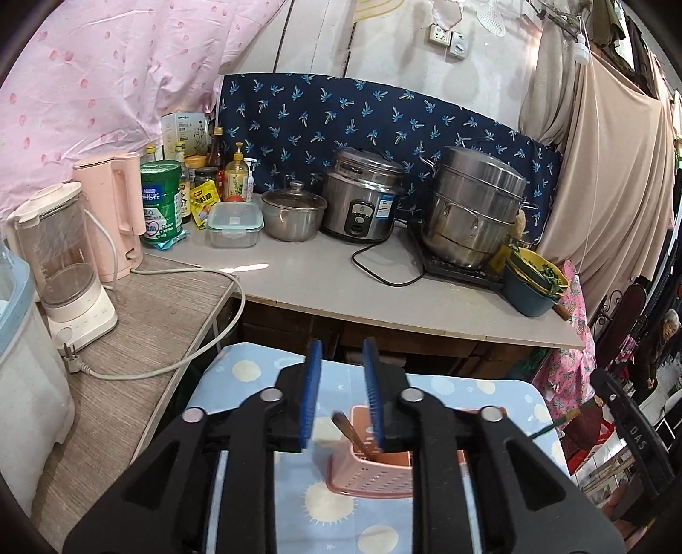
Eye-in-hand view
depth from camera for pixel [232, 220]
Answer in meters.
Somewhere near 0.610 meters.
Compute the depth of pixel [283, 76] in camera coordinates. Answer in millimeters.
I'd say 735 millimeters.
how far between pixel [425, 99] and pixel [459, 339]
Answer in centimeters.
Roughly 82.7 centimeters.
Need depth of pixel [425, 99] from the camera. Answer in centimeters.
About 75.3 centimeters.
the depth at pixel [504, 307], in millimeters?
The depth is 663 millimeters.
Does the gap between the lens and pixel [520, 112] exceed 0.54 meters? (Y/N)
Y
